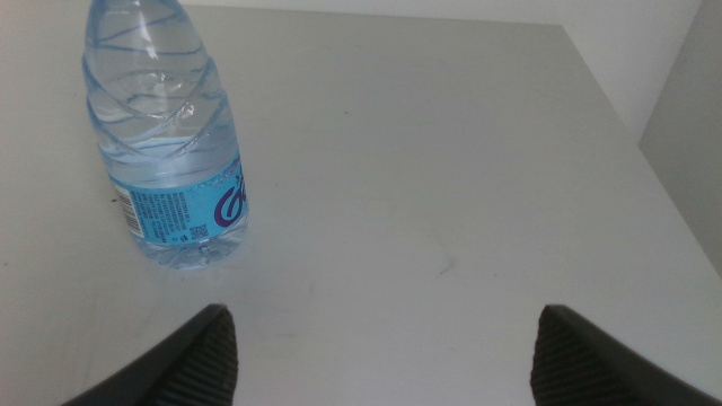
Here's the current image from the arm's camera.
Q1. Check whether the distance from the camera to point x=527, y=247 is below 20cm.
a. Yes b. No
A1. b

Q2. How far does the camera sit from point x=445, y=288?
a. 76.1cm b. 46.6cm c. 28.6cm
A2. c

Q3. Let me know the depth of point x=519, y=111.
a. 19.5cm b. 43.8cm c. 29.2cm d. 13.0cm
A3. b

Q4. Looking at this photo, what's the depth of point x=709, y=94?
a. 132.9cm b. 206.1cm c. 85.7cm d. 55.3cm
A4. d

